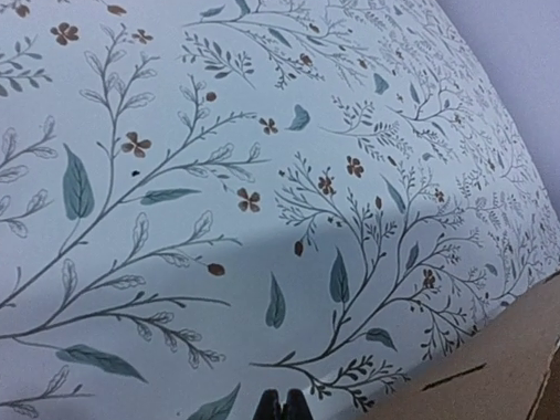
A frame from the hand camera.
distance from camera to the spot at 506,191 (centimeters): 42.3
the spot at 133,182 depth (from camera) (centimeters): 15.8
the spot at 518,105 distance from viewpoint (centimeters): 63.9
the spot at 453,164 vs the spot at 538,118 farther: spot at 538,118
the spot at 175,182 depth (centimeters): 17.0
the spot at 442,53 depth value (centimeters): 49.9
